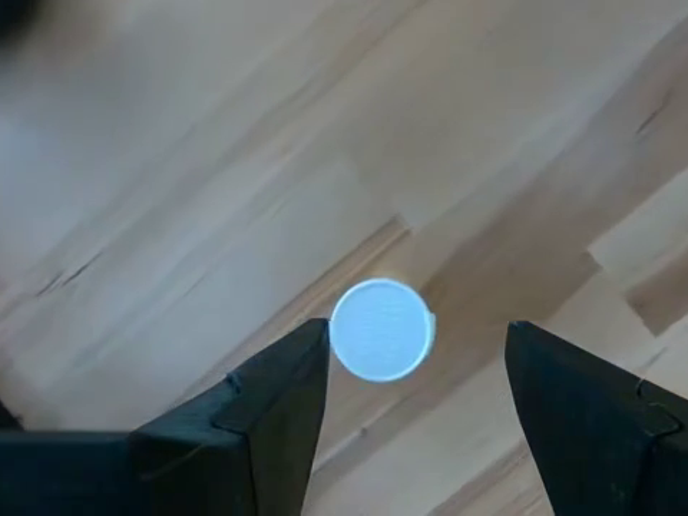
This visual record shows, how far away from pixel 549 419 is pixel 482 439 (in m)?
0.117

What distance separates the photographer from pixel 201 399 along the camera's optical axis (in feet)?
0.228

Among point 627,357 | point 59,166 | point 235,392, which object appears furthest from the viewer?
point 59,166

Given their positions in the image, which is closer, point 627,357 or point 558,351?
point 558,351

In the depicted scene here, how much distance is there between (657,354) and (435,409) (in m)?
0.092

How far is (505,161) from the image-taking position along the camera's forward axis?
0.586 ft

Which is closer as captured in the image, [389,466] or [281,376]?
[281,376]

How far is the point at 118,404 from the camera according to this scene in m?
0.207

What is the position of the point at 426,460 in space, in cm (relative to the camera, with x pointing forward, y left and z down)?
(19.1, -3.5, 8.5)

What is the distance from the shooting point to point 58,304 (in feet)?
0.683

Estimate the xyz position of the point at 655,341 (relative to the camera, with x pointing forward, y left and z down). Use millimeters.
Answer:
(174, -125, 34)

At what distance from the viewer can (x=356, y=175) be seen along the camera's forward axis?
188 millimetres

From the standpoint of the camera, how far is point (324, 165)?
7.45 inches

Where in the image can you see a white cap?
(381, 331)

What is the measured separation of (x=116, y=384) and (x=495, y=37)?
212 mm

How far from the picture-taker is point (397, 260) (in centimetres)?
18.8

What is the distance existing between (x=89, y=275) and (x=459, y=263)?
15.6 centimetres

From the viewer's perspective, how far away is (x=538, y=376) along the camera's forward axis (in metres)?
0.085
